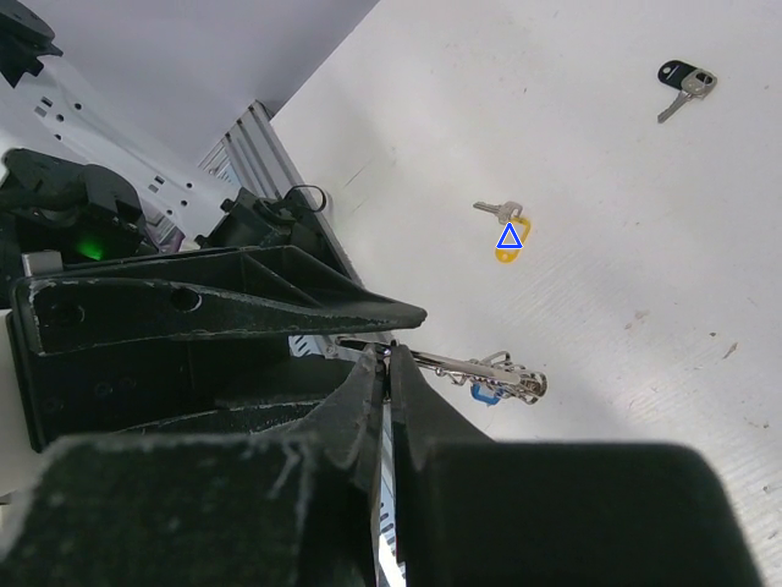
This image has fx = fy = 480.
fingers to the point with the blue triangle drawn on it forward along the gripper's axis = 26.9 centimeters
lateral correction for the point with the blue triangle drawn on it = Right
